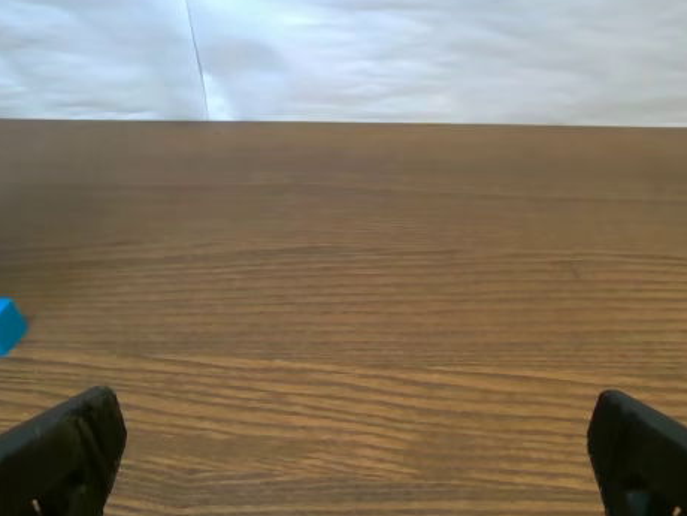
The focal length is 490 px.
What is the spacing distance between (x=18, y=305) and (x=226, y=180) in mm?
215

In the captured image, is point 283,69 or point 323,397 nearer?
point 323,397

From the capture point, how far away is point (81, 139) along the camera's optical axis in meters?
0.59

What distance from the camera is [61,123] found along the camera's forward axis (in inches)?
24.65

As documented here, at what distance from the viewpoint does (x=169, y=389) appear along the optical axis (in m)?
0.29

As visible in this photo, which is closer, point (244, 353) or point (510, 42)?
point (244, 353)

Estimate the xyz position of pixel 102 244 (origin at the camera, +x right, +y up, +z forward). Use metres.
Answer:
(-0.202, 0.011, 0.413)

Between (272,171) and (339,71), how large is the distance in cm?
15.6

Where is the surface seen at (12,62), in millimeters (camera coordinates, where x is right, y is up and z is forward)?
(-403, 239, 604)

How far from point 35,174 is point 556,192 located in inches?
20.86

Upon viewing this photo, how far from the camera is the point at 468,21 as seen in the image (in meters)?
0.52

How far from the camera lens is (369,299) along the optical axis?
350mm

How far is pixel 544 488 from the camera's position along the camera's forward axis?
0.24 metres

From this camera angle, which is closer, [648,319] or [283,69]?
[648,319]

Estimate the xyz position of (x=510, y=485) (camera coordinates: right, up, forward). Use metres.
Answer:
(0.082, -0.112, 0.237)

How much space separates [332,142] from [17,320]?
357mm

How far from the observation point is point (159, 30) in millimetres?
562

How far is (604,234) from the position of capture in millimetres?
405

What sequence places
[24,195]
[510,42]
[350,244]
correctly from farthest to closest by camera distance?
1. [510,42]
2. [24,195]
3. [350,244]

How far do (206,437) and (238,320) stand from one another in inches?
3.63

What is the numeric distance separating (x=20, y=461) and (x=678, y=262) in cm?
43.1

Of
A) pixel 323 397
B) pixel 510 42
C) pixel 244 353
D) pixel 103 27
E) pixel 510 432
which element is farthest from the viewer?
pixel 103 27

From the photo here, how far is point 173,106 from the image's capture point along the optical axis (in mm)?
618
